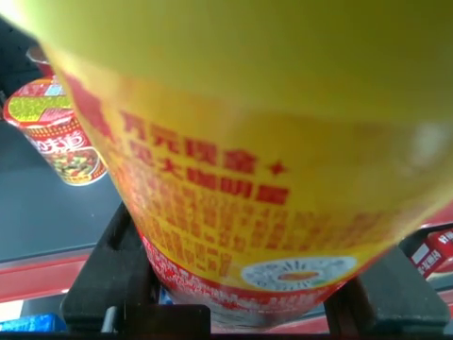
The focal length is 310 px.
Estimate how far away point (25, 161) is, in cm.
40.3
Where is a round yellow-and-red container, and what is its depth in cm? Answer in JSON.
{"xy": [38, 110], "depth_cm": 29.9}
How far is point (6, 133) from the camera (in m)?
0.440
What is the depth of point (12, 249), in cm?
31.9
